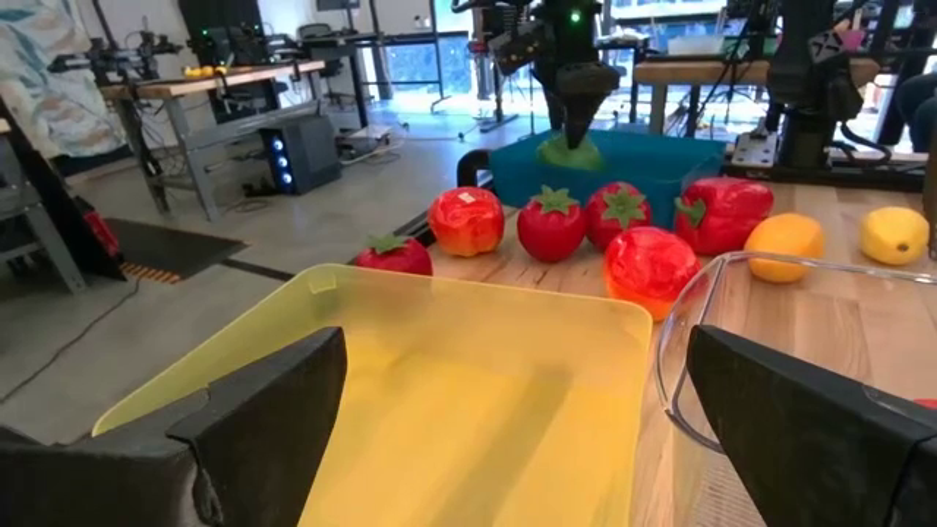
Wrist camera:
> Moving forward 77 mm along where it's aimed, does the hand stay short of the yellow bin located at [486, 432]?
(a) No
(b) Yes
b
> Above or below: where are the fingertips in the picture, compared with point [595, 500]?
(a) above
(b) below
a
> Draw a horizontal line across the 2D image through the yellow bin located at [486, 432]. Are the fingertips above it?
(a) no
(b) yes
b
